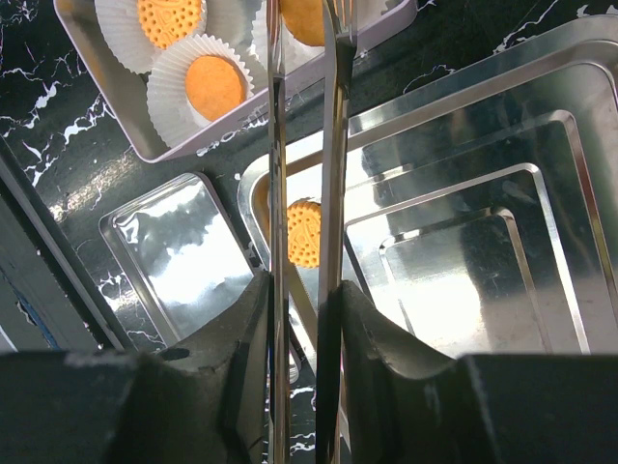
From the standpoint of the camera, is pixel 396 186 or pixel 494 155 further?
pixel 396 186

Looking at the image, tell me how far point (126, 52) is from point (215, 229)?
13.8 centimetres

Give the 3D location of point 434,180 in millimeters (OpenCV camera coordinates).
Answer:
(79, -36, 245)

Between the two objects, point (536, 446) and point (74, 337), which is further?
point (74, 337)

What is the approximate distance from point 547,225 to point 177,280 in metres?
0.288

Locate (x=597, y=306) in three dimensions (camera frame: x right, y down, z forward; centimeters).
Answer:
(18.4, 4.6, 24.2)

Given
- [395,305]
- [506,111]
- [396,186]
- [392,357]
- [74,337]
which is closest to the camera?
[392,357]

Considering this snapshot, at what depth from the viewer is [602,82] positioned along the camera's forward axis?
20.4 cm

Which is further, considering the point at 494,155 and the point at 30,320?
the point at 30,320

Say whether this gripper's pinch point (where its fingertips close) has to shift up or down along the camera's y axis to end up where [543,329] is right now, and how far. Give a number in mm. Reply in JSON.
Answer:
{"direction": "down", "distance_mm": 44}

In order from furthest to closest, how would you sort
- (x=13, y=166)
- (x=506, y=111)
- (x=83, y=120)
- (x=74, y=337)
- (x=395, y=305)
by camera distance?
(x=74, y=337) → (x=13, y=166) → (x=83, y=120) → (x=395, y=305) → (x=506, y=111)

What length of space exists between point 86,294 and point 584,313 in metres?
0.428

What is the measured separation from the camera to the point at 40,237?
1.223 feet

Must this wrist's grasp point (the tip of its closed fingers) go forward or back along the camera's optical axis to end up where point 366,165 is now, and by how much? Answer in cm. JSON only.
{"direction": "forward", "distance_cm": 10.5}

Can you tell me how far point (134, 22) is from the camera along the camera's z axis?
25.3 cm

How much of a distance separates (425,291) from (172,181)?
8.32 inches

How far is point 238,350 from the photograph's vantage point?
0.078 meters

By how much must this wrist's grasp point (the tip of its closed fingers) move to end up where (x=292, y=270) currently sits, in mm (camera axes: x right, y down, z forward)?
(-14, 7, 146)

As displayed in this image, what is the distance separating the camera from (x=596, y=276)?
0.236 metres

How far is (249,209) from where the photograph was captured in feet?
0.916

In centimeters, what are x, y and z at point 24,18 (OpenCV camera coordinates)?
(-22.5, -16.9, 29.3)

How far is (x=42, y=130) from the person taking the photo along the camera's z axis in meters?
0.323

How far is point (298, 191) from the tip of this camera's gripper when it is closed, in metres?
0.134

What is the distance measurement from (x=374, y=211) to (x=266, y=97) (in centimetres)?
10.4

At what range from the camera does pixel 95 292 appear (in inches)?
14.68

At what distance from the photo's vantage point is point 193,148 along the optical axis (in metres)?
0.266

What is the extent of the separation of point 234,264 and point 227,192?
2.34 inches
